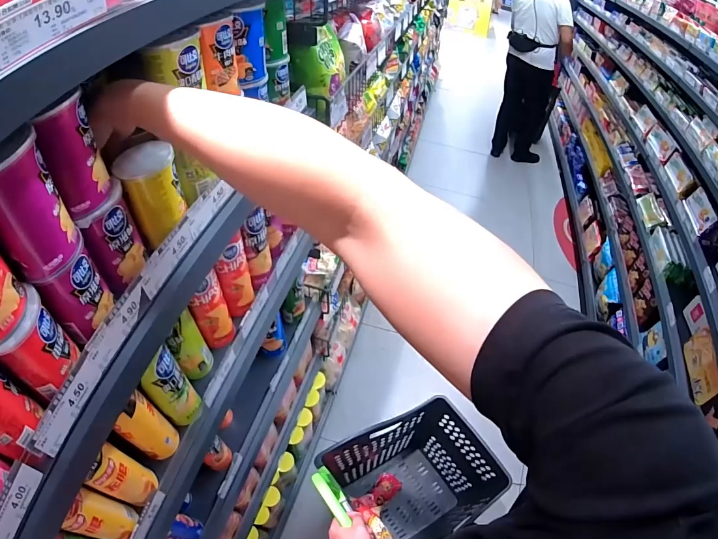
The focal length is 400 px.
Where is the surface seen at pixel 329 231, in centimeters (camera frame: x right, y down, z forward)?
(-2.0, -2.6, 27.9)

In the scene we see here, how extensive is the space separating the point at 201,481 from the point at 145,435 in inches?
14.20

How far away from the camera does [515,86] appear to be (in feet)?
8.271

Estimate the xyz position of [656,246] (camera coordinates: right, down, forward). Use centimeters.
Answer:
(132.0, -9.4, 141.5)

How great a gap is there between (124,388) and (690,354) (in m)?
1.644

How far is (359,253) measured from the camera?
0.260 metres

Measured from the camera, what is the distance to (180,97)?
28.3 centimetres

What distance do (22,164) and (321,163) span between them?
22.0cm

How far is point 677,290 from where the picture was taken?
133.5 cm

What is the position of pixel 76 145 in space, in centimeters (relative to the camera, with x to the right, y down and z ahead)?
(-23.9, -10.6, 26.8)

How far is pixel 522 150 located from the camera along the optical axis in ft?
9.825

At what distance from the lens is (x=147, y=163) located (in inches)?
14.58

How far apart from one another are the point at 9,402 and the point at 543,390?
1.228 ft

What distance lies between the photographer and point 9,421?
0.209 meters

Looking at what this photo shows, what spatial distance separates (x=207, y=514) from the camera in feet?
2.224

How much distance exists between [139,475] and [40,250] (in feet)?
1.131

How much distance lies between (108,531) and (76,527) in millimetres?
66

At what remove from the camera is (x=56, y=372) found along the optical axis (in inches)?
10.36
